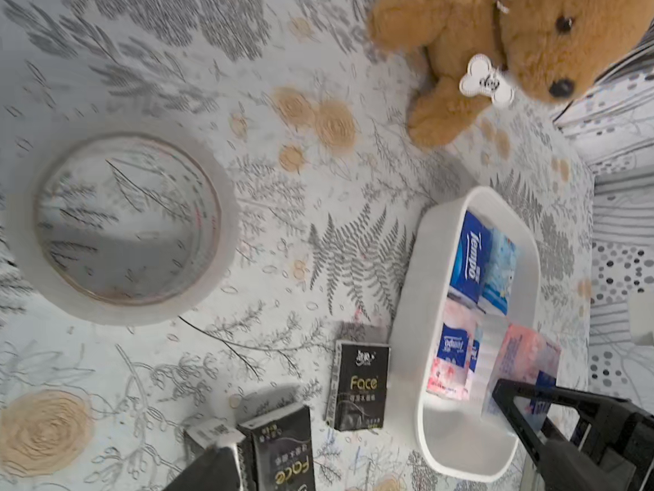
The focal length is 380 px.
[request] Find the real distance, not the image one, between the spot at pixel (595, 351) and the spot at pixel (135, 82).
(a) 839 mm (b) 1358 mm (c) 320 mm (d) 518 mm
[reply] (a)
[request] Between the spot at pixel (144, 353) and the spot at pixel (277, 23), how far is it?
(a) 500 mm (b) 1040 mm (c) 241 mm (d) 116 mm
[reply] (c)
[request] Is it more than 360 mm from the camera to the spot at pixel (595, 351)?
(a) No (b) Yes
[reply] (b)
[request] the depth at the spot at pixel (553, 124)?
(a) 610 mm (b) 1132 mm (c) 3893 mm (d) 2099 mm
[reply] (a)
[request] What's the range from the camera to the spot at pixel (623, 208)?
(a) 1484 mm (b) 707 mm
[reply] (b)
[request] I'd like to know the distance between the spot at pixel (125, 133) and the spot at pixel (623, 208).
(a) 96 mm (b) 871 mm (c) 418 mm (d) 200 mm
[reply] (b)
